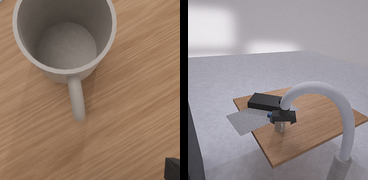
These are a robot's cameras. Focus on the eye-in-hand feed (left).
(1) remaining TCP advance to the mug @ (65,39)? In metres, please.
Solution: It's 0.144 m.
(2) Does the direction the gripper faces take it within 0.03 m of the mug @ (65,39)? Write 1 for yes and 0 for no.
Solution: 0
